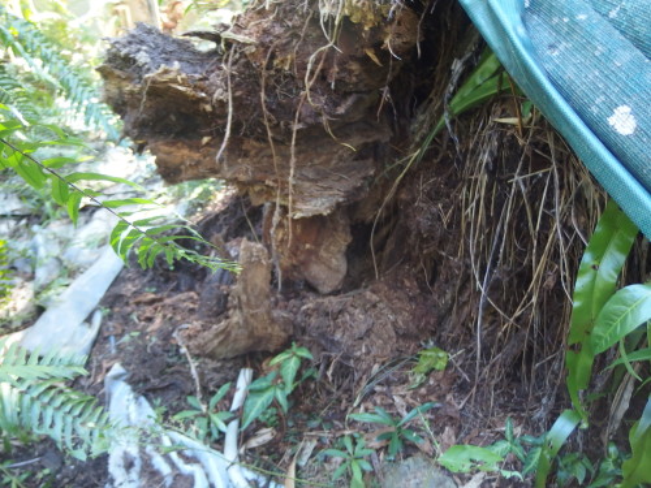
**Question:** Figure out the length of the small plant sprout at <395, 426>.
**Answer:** 11.8 cm

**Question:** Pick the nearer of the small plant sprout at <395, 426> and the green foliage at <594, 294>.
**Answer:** the green foliage

